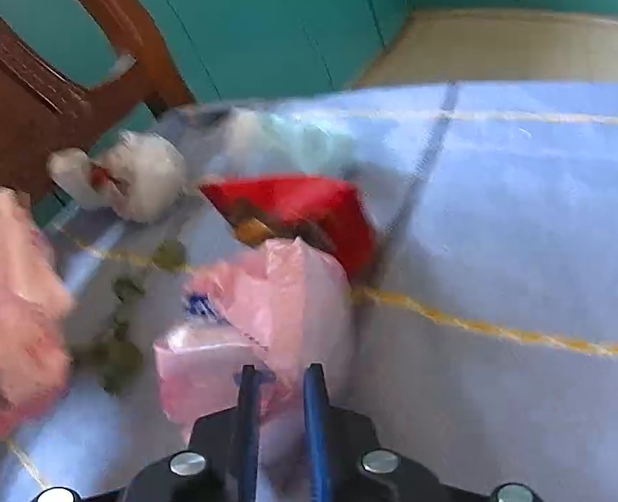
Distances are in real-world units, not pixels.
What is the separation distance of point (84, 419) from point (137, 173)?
6.91 inches

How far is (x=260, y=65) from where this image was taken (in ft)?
2.960

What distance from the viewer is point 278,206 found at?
0.586 feet

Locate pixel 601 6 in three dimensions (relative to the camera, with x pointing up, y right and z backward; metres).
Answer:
(0.873, 1.044, -1.110)

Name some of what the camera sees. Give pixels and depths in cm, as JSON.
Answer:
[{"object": "pale tiled floor", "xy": [562, 49], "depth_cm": 111.2}, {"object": "crumpled pink plastic bag", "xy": [263, 320], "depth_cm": 12.3}]

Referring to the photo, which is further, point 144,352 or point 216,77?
point 216,77

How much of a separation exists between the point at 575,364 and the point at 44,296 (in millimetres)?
218

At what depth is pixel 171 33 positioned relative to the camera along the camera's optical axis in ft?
2.282

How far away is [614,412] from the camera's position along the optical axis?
0.389 ft

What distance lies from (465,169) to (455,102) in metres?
0.077

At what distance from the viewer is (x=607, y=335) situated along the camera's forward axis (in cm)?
13.9

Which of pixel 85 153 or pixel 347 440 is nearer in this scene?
pixel 347 440

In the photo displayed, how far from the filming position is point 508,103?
0.261 meters

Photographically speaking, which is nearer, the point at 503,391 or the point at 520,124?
the point at 503,391

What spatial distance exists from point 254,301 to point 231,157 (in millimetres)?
129

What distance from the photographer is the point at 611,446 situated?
0.112 metres

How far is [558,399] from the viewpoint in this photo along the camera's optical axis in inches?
5.20

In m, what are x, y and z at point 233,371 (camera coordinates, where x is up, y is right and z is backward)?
(-0.035, -0.022, -0.122)
